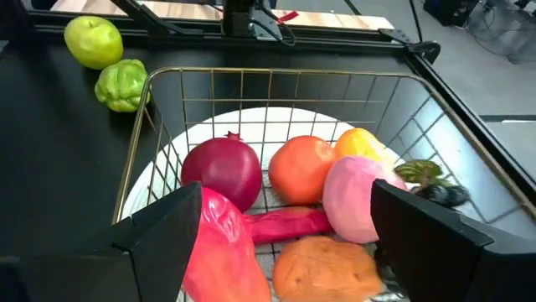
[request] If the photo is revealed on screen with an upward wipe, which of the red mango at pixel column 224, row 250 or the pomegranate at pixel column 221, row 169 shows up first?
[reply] the red mango
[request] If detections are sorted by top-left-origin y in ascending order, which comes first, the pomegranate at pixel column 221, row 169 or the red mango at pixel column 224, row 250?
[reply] the pomegranate
